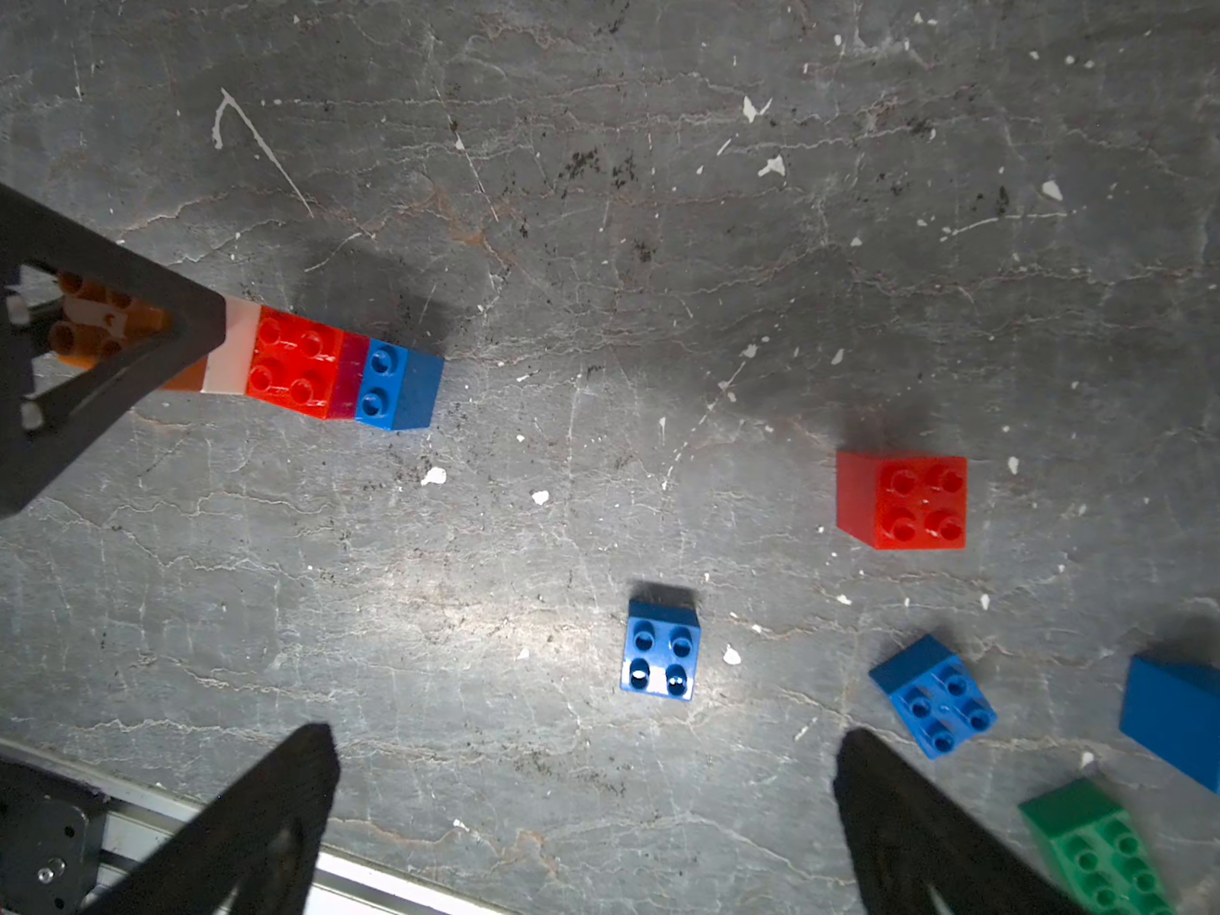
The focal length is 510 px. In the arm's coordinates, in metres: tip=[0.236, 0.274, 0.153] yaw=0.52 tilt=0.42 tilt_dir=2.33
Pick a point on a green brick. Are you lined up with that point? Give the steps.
Green brick: pixel (1079, 824)
Spot straight below the gripper: (628, 558)
Error right in the picture ~ 0.189 m
Error up in the picture ~ -0.095 m
Picture right, in the arm's axes = (cos(yaw), sin(yaw)) = (cos(0.52), sin(0.52)) = (0.868, 0.497)
Picture up, in the arm's axes = (-sin(yaw), cos(yaw)) = (-0.497, 0.868)
Move = error right * picture right + error up * picture up = 0.189 * (0.868, 0.497) + (-0.095) * (-0.497, 0.868) = (0.211, 0.011) m
Goal = tip + move = (0.236, 0.274) + (0.211, 0.011) = (0.447, 0.285) m
Distance to move = sqrt(0.211**2 + 0.011**2) = 0.211 m
Lined up (within 0.02 m)? 0.211 >= 0.02, so no
